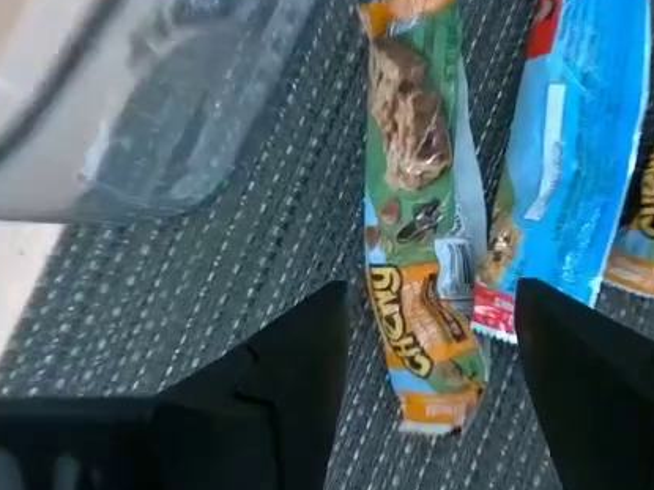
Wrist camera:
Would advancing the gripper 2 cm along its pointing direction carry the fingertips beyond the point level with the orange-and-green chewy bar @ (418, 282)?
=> no
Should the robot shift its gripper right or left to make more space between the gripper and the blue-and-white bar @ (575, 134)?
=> left
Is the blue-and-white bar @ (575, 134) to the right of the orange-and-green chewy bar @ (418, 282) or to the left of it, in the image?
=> right
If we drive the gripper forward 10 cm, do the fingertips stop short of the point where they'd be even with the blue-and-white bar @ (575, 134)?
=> no
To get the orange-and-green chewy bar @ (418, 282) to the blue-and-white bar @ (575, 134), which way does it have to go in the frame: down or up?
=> up
